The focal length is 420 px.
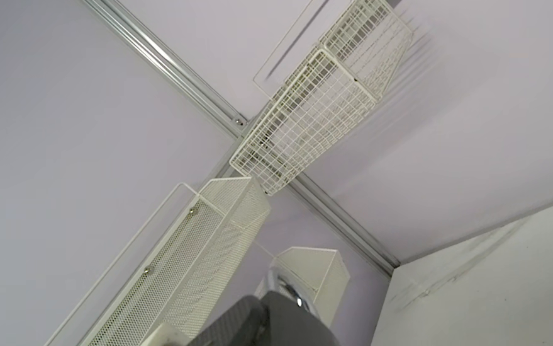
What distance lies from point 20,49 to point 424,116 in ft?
2.090

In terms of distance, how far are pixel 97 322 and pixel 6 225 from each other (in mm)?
170

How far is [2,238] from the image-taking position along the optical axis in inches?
23.55

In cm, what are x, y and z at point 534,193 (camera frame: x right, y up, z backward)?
(40.0, -2.9, -61.5)

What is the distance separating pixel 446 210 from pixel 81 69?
664mm

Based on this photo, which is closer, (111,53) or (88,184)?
(88,184)

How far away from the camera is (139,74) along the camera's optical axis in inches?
31.36

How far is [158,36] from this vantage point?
0.799 meters

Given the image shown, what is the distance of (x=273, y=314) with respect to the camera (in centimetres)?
11.8

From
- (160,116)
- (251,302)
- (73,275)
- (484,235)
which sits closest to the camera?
(251,302)

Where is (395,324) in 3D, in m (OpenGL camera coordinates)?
(0.213, -0.251, -0.727)

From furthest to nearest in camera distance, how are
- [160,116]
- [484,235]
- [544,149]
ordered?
[160,116], [484,235], [544,149]

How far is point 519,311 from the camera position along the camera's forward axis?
51.5cm

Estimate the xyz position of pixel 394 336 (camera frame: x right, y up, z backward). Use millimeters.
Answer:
(205, -263, -703)

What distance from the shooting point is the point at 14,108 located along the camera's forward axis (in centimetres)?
67.3

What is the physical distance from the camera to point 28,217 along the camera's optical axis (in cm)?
62.2

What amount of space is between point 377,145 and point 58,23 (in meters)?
0.574

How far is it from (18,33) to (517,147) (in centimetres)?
78.6

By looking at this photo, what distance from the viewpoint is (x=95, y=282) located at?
614 mm

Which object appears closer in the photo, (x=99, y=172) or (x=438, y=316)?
(x=438, y=316)

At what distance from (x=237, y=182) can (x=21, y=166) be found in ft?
0.992

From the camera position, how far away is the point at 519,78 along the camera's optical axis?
52.2 centimetres

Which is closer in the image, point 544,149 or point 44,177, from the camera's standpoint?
point 544,149
